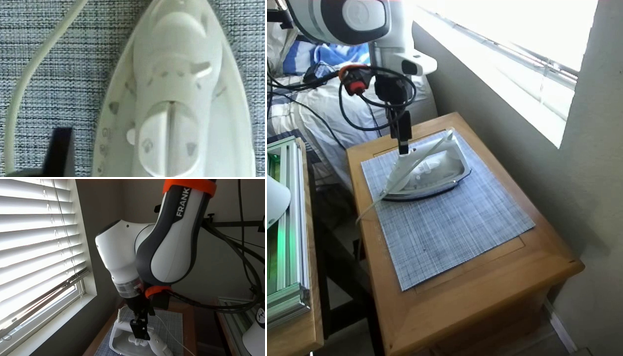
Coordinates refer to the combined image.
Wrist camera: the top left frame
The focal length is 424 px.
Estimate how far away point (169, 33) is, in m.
0.25
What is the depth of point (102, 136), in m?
0.28
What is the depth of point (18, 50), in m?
0.32
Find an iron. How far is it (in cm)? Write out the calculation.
Position in the image: (228, 137)
Endpoints: (104, 100), (247, 100)
Apparent size = 247 − 104 = 143 px
Physical size ≈ 9.0 cm
Distance = focal length × physical size ÷ apparent size = 424 × 9.0 ÷ 143 = 26.7 cm
